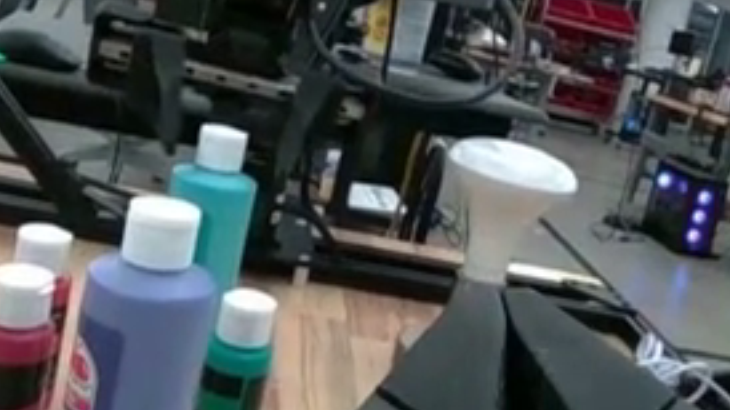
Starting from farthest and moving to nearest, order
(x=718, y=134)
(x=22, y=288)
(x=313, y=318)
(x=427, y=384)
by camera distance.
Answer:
(x=718, y=134) > (x=313, y=318) > (x=22, y=288) > (x=427, y=384)

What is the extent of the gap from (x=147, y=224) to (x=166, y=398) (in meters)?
0.068

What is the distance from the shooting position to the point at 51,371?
1.524ft

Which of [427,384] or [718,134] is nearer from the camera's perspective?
[427,384]

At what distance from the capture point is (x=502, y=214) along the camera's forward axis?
63.2cm

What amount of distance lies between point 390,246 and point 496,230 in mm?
233

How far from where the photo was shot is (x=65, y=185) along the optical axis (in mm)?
743

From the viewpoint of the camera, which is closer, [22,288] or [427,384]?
[427,384]

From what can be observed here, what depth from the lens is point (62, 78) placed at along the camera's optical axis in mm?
1090

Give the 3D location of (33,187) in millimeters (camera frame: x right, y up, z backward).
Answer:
(-290, 16, -784)

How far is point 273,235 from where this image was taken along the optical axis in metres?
0.779

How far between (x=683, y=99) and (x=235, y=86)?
15.379ft

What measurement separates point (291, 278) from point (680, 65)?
4.601 metres

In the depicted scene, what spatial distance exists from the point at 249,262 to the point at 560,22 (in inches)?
178.56

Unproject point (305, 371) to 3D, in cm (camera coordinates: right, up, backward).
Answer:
(-4.0, -11.4, -60.2)

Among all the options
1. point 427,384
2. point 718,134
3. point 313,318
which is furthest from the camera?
point 718,134

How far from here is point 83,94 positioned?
1.097m

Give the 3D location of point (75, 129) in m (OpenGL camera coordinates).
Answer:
(-0.358, 0.095, -1.103)

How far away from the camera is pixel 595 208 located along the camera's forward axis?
485.2 centimetres

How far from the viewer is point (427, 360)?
8.3cm

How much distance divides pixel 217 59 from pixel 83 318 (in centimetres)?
25.1

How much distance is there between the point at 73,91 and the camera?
1090 millimetres

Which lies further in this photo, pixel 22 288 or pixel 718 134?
pixel 718 134
